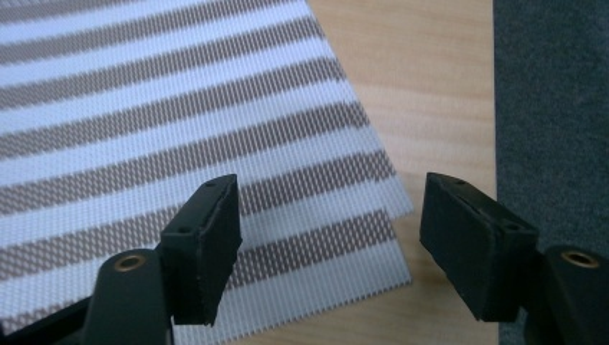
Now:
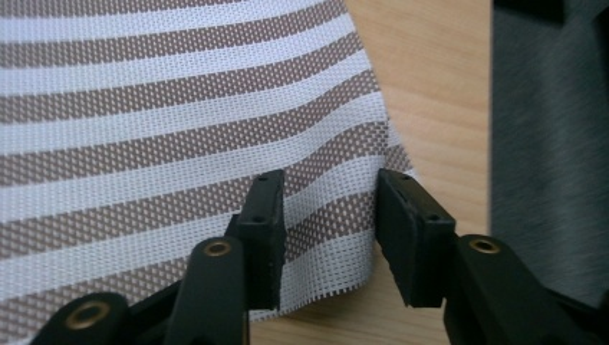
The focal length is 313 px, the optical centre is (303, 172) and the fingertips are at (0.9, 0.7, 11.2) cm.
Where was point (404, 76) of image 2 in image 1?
[391, 73]
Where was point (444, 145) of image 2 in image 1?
[441, 143]
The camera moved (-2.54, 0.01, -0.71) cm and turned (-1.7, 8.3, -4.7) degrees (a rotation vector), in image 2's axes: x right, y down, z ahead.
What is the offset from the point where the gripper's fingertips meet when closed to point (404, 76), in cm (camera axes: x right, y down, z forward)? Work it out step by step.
Match in image 1: (391, 73)
Lens distortion: small
Without the rotation = (391, 73) rotated by (1.7, -8.3, 4.7) degrees = (352, 72)
Disparity in x = 352 - 404 = -52 px
Pixels from centre = 352 - 303 = 49 px
Depth = (focal length · move right - pixels from centre · move ahead) / disparity = (313 · (-2.54) - 49 · (-0.71)) / (-52) = (-795.02 - (-34.79)) / (-52) = -760.23 / (-52) = 14.6 cm
Right of the camera = (x - centre x) · depth / focal length = (404 - 303) · 14.6 / 313 = 4.7 cm
Down from the camera = (y - centre y) · depth / focal length = (76 - 172) · 14.6 / 313 = -4.5 cm
Offset = (right, down, depth) - fingertips = (4.7, -4.5, 14.6) - (0.9, 0.7, 11.2) = (3.8, -5.2, 3.4) cm
Between the fingers? no
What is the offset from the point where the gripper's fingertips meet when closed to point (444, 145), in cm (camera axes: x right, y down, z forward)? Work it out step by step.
Match in image 1: (441, 143)
Lens distortion: small
Without the rotation = (441, 143) rotated by (1.7, -8.3, 4.7) degrees = (392, 144)
Disparity in x = 392 - 444 = -52 px
Pixels from centre = 392 - 303 = 89 px
Depth = (focal length · move right - pixels from centre · move ahead) / disparity = (313 · (-2.54) - 89 · (-0.71)) / (-52) = (-795.02 - (-63.19)) / (-52) = -731.83 / (-52) = 14.1 cm
Right of the camera = (x - centre x) · depth / focal length = (444 - 303) · 14.1 / 313 = 6.4 cm
Down from the camera = (y - centre y) · depth / focal length = (145 - 172) · 14.1 / 313 = -1.2 cm
Offset = (right, down, depth) - fingertips = (6.4, -1.2, 14.1) - (0.9, 0.7, 11.2) = (5.5, -1.9, 2.9) cm
Between the fingers? no
